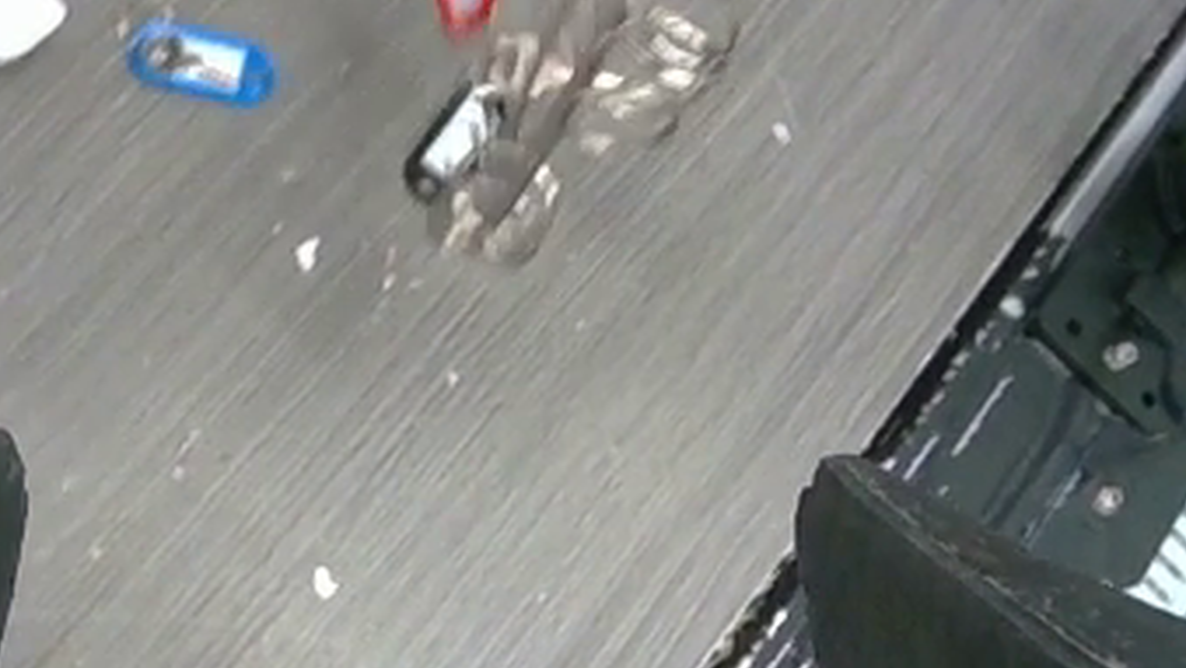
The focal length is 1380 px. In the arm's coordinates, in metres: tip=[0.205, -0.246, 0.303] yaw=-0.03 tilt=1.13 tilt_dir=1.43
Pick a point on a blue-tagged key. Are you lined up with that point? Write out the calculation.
Blue-tagged key: at (173, 57)
Going straight down, the gripper lands at: (204, 580)
Error right in the picture ~ -0.019 m
Error up in the picture ~ 0.169 m
Picture right, in the arm's axes = (cos(yaw), sin(yaw)) = (cos(-0.03), sin(-0.03)) = (1.000, -0.030)
Picture up, in the arm's axes = (-sin(yaw), cos(yaw)) = (0.030, 1.000)
Move = error right * picture right + error up * picture up = -0.019 * (1.000, -0.030) + 0.169 * (0.030, 1.000) = (-0.014, 0.170) m
Target = tip + move = (0.205, -0.246) + (-0.014, 0.170) = (0.191, -0.076) m
Length of the move = sqrt((-0.014)**2 + 0.170**2) = 0.171 m
Lined up (within 0.02 m)? 0.171 >= 0.02, so no
